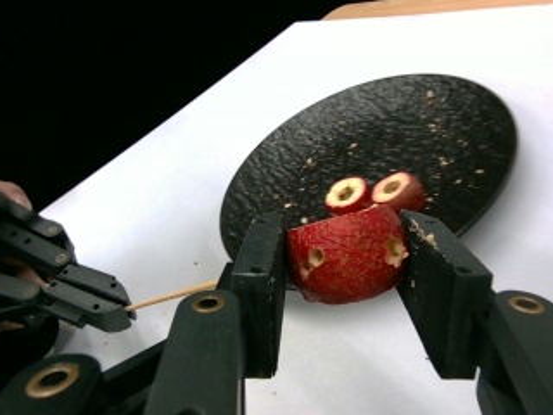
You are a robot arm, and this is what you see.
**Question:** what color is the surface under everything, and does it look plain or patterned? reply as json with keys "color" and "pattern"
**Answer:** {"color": "white", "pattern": "plain"}

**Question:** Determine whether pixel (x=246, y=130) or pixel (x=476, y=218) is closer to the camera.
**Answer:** pixel (x=476, y=218)

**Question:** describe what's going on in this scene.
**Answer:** a dark gripper is holding a red, fruit-like piece with holes in it over the edge of a black plate. two smaller round red pieces with pale cut ends sit on the plate among scattered crumbs. on the left, another black gripper holds a thin wooden stick pointing toward the middle.

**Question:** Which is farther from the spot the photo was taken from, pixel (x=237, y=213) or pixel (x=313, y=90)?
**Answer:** pixel (x=313, y=90)

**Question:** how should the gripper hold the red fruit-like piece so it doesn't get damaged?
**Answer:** gently, with light even pressure

